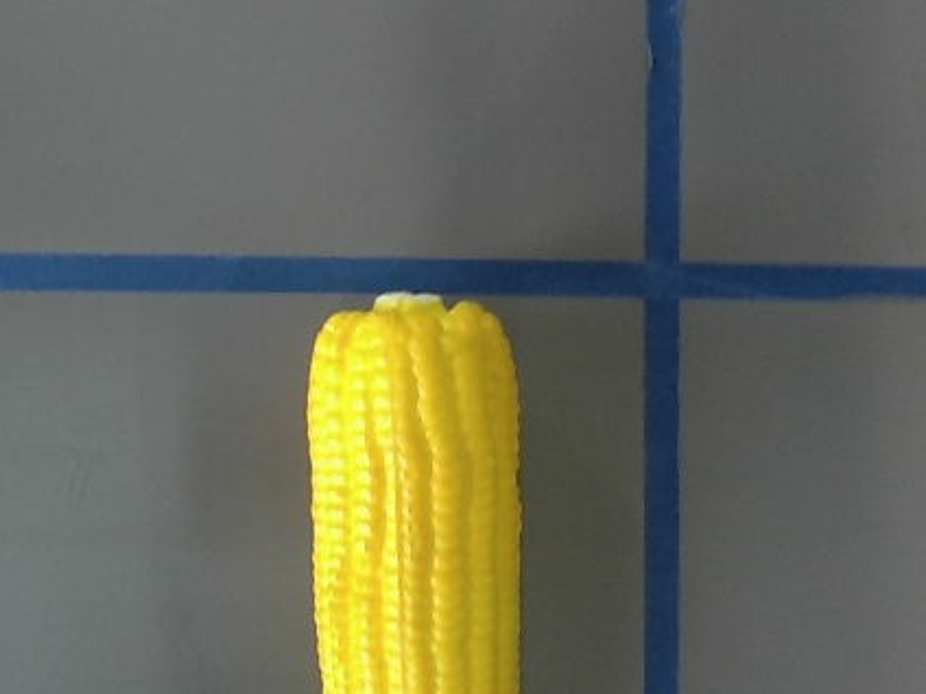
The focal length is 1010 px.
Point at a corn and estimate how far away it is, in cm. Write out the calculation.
Position in the image: (411, 398)
Opposite edges: (314, 613), (517, 609)
Apparent size = √((517 - 314)² + (613 - 609)²) = 203 px
Actual size ≈ 4.8 cm
Distance = focal length · actual size / apparent size = 1010 · 4.8 / 203 = 23.9 cm
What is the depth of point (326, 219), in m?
0.269
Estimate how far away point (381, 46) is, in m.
0.268
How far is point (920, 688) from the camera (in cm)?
28.5
